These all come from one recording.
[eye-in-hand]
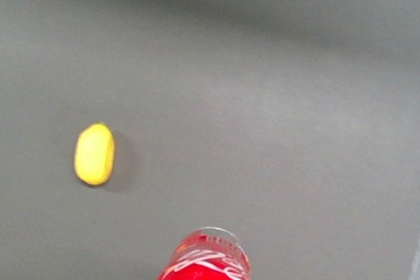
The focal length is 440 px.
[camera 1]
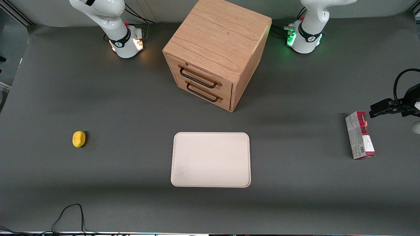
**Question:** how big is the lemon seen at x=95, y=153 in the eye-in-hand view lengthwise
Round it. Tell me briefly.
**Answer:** I'd guess 4 inches.

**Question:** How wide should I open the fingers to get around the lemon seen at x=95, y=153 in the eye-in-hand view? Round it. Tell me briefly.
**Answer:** I'd put it at 2 inches.

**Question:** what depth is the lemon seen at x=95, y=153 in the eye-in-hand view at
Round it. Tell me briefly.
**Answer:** Estimated at 24 inches.

